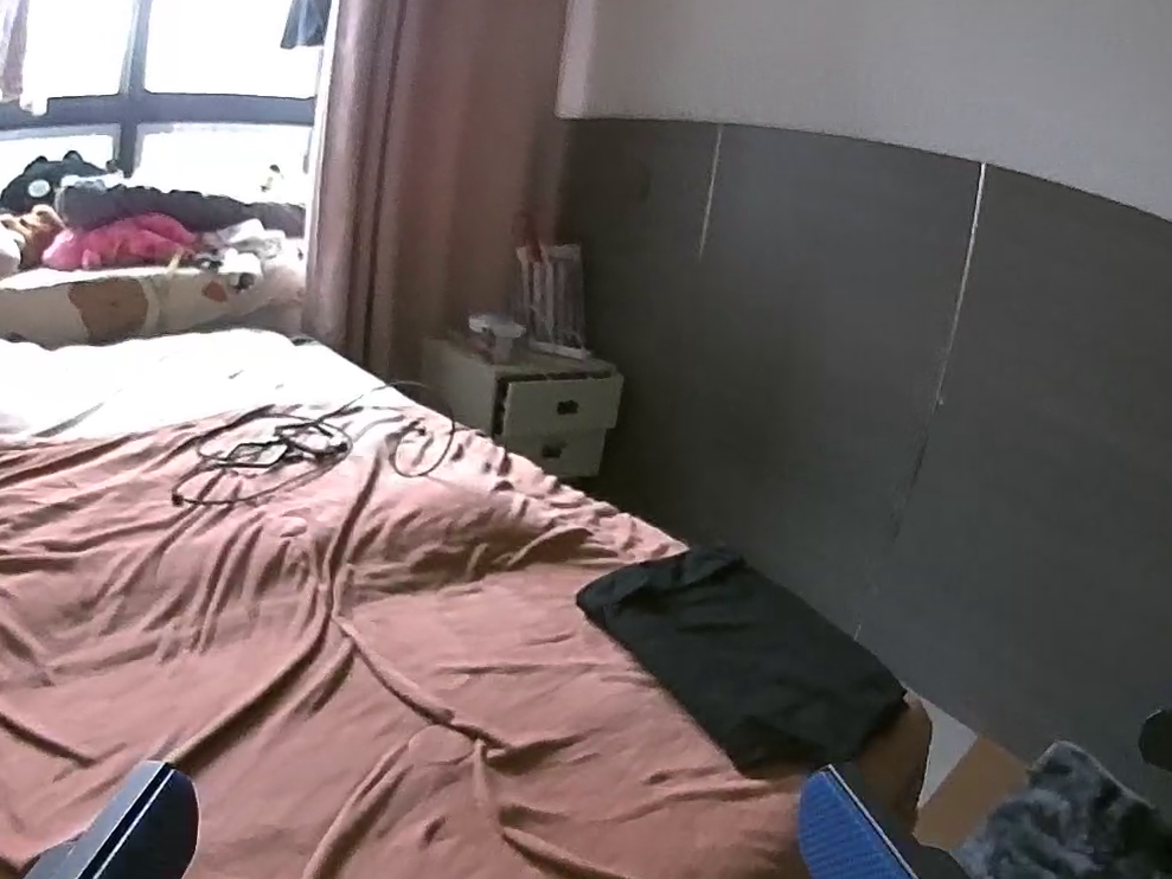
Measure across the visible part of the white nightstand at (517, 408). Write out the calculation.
Physical span ≈ 47.5 cm
Endpoints: (439, 396), (614, 423)
Span in pixels = sqrt((614 - 439)^2 + (423 - 396)^2) = 177 px
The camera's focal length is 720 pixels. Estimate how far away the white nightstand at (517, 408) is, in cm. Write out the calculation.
Distance = focal length * physical span / span in pixels = 720 * 47.5 / 177 = 193.2 cm
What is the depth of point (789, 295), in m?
1.47
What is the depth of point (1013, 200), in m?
0.99
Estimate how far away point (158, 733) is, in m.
0.51
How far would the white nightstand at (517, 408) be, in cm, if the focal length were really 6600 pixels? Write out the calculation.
Distance = focal length * physical span / span in pixels = 6600 * 47.5 / 177 = 1771.2 cm
